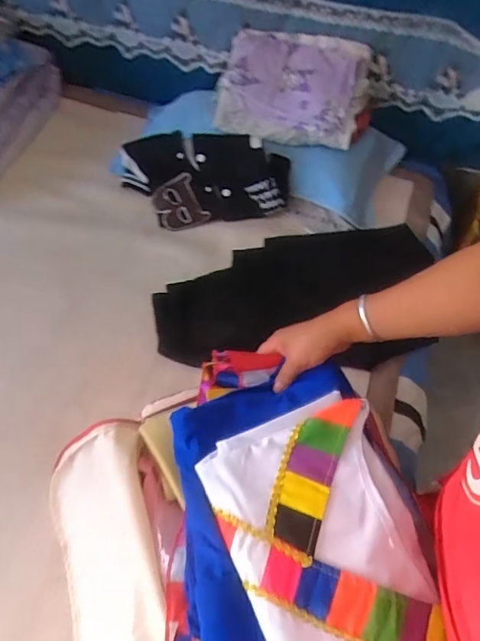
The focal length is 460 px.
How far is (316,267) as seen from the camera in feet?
3.043

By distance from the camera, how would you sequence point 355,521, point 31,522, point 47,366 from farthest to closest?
point 47,366 → point 31,522 → point 355,521

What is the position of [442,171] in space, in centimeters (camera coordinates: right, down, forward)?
(49.9, -36.5, 114.0)

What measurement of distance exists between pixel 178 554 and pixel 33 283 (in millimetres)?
616

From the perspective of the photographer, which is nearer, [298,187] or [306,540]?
[306,540]

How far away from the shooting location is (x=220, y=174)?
1.004 m

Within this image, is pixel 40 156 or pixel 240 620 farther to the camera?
pixel 40 156

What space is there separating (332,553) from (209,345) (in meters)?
0.502

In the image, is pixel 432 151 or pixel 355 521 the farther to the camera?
pixel 432 151

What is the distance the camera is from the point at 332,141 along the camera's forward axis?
3.284 ft

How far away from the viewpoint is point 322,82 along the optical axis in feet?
3.145

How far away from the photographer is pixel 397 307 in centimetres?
47.4

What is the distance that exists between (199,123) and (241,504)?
103.0 centimetres

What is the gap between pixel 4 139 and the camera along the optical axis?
1.048 meters

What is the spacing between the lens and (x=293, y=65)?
39.46 inches

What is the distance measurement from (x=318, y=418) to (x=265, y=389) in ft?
0.305

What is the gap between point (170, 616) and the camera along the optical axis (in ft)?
1.498

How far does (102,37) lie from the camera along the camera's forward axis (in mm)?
1050

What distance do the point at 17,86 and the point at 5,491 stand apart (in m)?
0.867

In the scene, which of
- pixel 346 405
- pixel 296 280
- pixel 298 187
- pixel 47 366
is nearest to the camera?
pixel 346 405

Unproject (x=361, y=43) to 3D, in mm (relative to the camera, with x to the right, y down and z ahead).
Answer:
(254, -577, 966)

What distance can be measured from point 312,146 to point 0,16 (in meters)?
0.742

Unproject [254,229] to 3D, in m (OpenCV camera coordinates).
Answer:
(0.033, -0.202, 1.032)
